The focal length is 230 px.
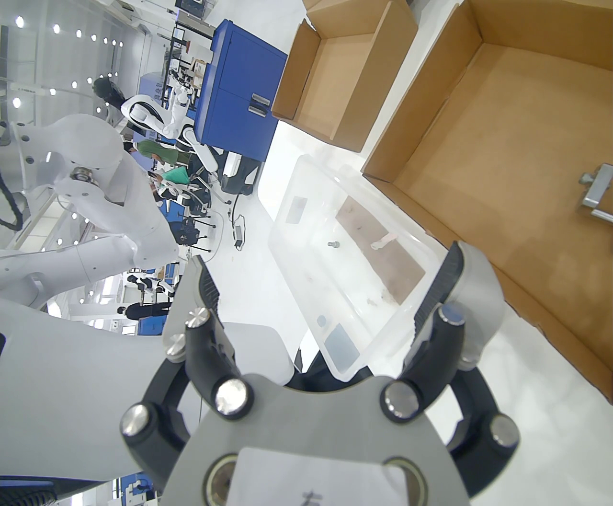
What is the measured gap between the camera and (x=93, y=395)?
11.00 inches

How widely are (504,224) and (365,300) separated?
210mm

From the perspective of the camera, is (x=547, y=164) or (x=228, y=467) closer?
(x=228, y=467)

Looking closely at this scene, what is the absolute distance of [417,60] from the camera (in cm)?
33.5

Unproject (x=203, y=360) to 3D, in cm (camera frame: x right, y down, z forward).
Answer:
(-3.3, 3.5, 6.5)

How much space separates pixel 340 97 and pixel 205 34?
554.3 cm

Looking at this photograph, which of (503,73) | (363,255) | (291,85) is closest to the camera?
(503,73)

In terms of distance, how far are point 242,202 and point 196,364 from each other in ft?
10.088

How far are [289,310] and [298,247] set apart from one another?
147.4 cm

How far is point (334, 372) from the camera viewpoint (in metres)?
0.281

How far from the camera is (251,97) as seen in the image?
1.288 m

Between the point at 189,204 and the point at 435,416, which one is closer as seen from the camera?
the point at 435,416

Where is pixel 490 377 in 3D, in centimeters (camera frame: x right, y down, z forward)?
(18.2, 14.2, 23.4)

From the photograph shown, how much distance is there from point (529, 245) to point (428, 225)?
0.302 ft

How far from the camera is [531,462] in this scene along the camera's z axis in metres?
0.195

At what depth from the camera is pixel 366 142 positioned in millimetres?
406

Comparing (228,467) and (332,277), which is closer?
(228,467)

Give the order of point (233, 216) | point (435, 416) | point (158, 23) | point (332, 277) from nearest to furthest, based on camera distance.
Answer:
point (435, 416), point (332, 277), point (233, 216), point (158, 23)

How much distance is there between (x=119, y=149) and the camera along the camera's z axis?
287 mm

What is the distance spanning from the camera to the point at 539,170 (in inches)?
8.47

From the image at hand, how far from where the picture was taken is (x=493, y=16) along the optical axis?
21.7 centimetres

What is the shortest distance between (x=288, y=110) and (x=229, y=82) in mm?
881

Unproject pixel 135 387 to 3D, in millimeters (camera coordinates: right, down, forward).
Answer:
(-274, 218, 318)
